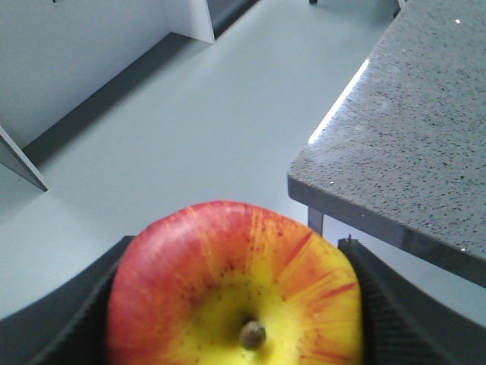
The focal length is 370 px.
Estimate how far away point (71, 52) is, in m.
1.76
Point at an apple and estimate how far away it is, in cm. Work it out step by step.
Location: (225, 283)
Endpoints: (113, 282), (358, 282)
Apparent size = 358 - 113 = 245 px
Real size ~ 5.8 cm
Distance from the camera = focal length * real size / apparent size = 370 * 5.8 / 245 = 8.8 cm
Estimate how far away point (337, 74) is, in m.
1.80
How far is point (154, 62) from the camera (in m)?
2.06
